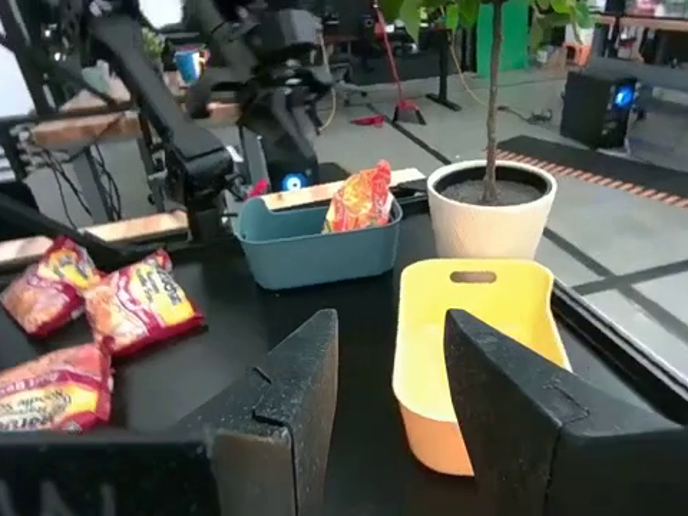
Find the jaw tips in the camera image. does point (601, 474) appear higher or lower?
lower

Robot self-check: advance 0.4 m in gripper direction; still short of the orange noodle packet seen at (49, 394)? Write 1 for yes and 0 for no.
0

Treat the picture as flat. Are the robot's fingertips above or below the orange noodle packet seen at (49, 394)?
above

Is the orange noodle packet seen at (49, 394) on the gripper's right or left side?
left

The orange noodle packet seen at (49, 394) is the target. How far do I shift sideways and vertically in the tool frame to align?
left: 0.290 m and down: 0.208 m

